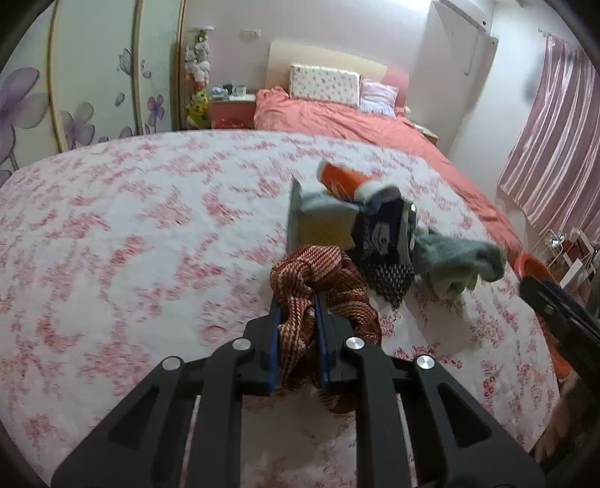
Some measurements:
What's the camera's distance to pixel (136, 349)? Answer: around 0.115 m
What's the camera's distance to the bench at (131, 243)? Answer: around 0.171 m
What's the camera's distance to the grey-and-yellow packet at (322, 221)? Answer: around 0.164 m
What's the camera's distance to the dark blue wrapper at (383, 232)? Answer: around 0.174 m
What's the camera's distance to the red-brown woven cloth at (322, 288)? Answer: around 0.115 m
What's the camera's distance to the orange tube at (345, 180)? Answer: around 0.214 m
